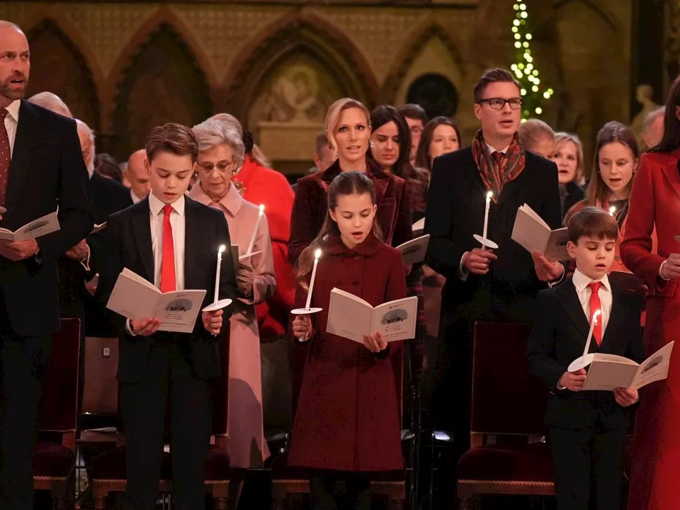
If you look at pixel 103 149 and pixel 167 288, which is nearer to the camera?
pixel 167 288

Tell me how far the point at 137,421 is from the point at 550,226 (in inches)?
95.8

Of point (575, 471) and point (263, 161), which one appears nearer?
point (575, 471)

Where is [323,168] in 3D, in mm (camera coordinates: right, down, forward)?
(-86, -450, 13016)

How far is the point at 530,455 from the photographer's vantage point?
8.98 m

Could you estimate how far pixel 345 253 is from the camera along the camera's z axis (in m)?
9.05

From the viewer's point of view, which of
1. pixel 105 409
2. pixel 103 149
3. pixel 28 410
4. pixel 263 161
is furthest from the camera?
pixel 103 149

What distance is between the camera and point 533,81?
22904 mm

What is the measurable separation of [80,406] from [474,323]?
155 cm

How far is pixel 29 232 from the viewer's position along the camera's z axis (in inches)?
311

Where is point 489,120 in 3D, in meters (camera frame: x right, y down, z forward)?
(0.61, -0.54, 10.15)

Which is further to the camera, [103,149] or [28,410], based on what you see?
[103,149]

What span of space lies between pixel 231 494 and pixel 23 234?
73.9 inches

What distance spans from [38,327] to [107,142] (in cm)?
1886

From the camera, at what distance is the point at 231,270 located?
28.7ft

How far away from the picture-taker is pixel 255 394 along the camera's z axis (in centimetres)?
1006

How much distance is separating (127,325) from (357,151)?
6.77 feet

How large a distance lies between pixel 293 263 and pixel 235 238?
0.57 metres

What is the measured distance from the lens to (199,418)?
8446mm

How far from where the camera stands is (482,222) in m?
10.0

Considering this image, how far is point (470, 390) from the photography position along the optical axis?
989 cm

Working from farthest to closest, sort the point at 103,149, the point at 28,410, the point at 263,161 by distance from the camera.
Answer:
1. the point at 103,149
2. the point at 263,161
3. the point at 28,410

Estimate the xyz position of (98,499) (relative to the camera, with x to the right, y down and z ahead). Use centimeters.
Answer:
(-84, 85, 871)
